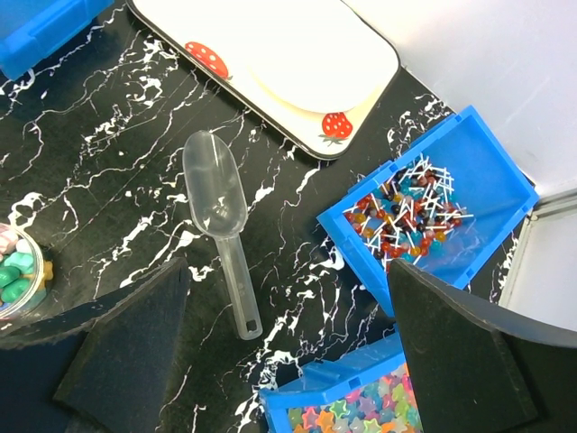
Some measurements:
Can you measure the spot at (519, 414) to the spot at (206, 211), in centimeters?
35.3 cm
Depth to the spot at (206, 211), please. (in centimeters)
38.7 cm
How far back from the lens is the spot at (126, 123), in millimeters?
410 mm
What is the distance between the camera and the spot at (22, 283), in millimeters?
294 mm
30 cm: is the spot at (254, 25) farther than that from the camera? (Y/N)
Y
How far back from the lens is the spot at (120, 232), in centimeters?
37.8 cm
